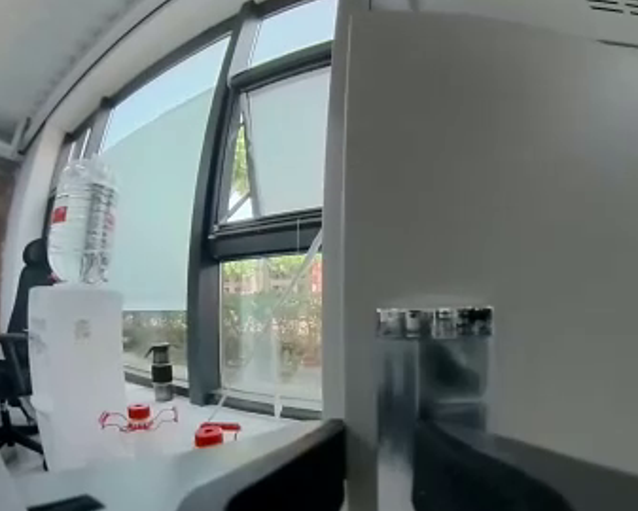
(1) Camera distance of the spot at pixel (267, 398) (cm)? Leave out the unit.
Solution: 106.2
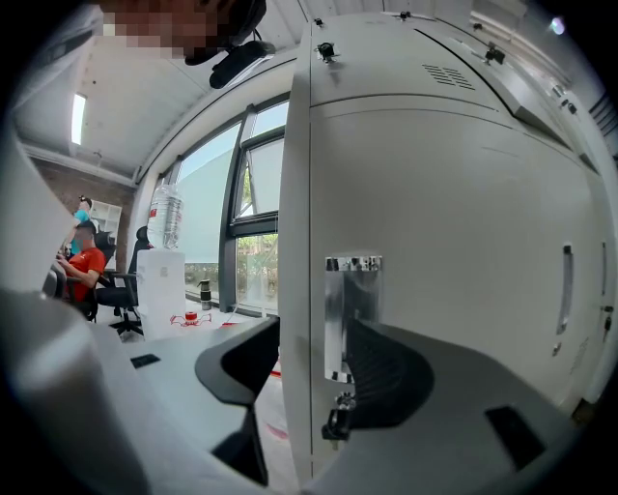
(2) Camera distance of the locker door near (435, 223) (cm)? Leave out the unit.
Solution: 8.8
